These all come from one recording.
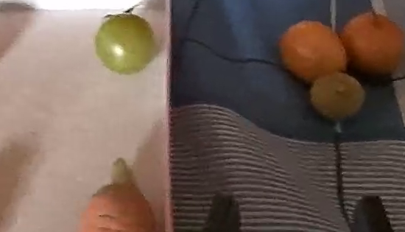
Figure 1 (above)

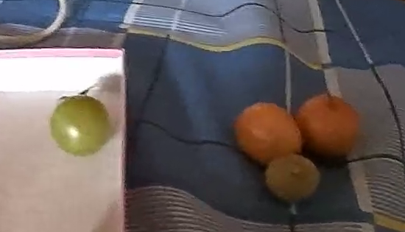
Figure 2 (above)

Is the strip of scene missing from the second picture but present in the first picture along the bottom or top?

Bottom.

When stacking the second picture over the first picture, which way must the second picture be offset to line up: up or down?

Up.

